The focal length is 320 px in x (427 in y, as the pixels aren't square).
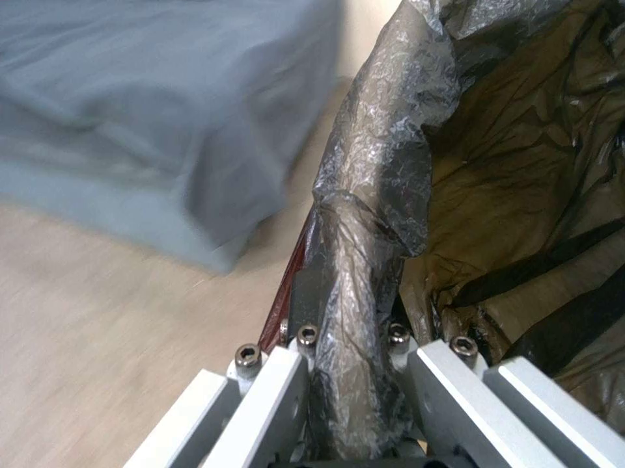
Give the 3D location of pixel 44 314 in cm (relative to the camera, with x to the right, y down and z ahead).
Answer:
(-50.2, 10.9, 59.3)

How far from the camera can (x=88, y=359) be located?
0.547 meters

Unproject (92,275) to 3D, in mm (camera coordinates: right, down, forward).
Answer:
(-438, 57, 632)

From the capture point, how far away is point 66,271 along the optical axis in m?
0.641

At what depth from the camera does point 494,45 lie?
0.507 ft

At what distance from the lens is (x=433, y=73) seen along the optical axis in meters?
0.147

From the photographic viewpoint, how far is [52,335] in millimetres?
570

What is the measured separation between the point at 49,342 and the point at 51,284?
0.369 feet

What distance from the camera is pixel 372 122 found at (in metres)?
0.138

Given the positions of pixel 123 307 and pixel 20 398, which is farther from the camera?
pixel 123 307

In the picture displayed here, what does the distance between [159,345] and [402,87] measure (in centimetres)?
54.8

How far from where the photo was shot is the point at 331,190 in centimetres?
13.4

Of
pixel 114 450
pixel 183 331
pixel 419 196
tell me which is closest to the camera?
pixel 419 196

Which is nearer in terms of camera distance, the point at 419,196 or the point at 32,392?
the point at 419,196

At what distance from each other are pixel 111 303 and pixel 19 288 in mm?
187

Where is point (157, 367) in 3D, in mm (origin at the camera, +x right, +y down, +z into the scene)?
(-256, 164, 530)

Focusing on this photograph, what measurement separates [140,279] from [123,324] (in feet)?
0.221

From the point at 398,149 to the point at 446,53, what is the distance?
0.048 m

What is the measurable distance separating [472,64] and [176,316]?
0.556m

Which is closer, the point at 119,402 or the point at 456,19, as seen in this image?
the point at 456,19

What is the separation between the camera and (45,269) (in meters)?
0.637

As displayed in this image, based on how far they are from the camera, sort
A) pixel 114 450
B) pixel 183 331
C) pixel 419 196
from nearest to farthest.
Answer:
pixel 419 196
pixel 114 450
pixel 183 331

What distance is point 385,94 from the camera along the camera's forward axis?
0.141 m
